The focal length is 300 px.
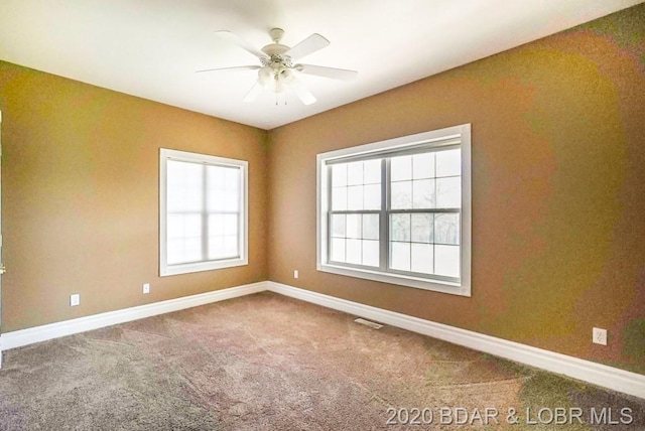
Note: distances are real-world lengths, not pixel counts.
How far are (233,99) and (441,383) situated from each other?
387 cm

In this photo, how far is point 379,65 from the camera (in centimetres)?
304

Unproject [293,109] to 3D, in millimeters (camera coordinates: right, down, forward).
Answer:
(-414, -1531, 4289)

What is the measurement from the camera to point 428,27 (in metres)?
2.40

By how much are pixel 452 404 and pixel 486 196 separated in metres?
1.84

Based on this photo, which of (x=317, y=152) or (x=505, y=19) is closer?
(x=505, y=19)

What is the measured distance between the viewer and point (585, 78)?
2383 millimetres

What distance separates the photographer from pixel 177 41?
259 centimetres

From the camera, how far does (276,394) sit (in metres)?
2.21

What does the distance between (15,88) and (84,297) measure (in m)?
2.29

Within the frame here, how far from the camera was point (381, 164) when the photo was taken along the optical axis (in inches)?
153

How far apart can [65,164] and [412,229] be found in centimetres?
400

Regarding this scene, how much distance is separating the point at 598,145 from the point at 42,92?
5.24 meters

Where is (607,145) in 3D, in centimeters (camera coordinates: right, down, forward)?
(219, -54, 229)

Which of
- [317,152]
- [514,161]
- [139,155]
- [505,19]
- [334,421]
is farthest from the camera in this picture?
[317,152]

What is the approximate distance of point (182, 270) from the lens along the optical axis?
4.25 meters

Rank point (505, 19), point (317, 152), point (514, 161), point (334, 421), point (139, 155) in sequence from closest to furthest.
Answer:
point (334, 421) → point (505, 19) → point (514, 161) → point (139, 155) → point (317, 152)

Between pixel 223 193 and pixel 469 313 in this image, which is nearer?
pixel 469 313

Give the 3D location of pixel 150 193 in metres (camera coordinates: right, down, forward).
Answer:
(-2.28, -0.29, 3.95)

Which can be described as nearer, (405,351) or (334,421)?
(334,421)

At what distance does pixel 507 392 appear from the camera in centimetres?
222

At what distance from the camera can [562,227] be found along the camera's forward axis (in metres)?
2.48

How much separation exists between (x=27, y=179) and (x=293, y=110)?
313cm
